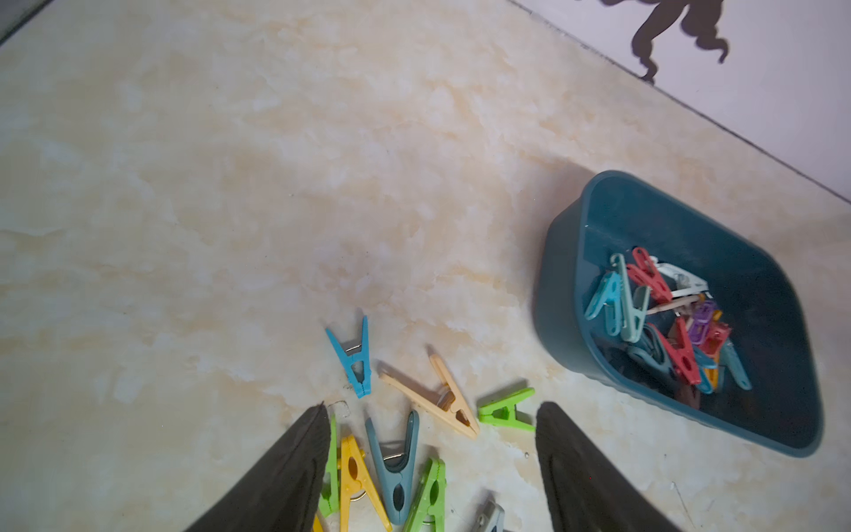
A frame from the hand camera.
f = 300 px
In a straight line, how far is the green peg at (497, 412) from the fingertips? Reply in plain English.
Straight-line range from the fingertips to the green peg at (497, 412): 14.9 centimeters.
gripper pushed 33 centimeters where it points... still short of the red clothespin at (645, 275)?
nope
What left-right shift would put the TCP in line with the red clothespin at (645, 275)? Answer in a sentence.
The lateral move that lines the hand up with the red clothespin at (645, 275) is 21.3 centimeters to the right.
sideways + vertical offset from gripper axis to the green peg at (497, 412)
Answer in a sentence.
Aligning the claw with the green peg at (497, 412) in the tool frame takes 5.3 centimeters to the right and 10.9 centimeters down.
